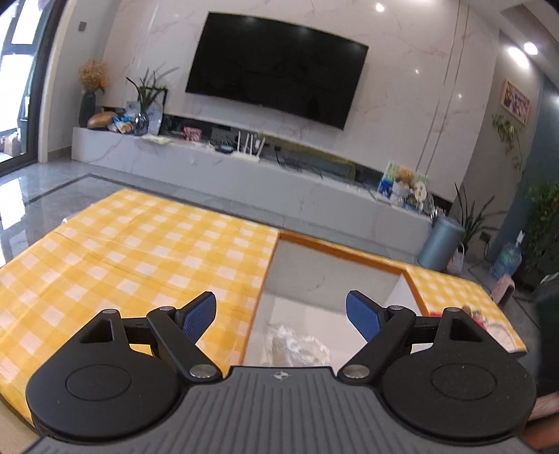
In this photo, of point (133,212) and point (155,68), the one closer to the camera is point (133,212).
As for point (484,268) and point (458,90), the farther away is point (484,268).
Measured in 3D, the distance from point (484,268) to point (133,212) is 3.3 m.
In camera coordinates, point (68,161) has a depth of 1.8 m.
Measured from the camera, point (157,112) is 1.9 m away.
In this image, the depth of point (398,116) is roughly 1.8 m.
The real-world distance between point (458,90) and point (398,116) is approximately 0.7 m.
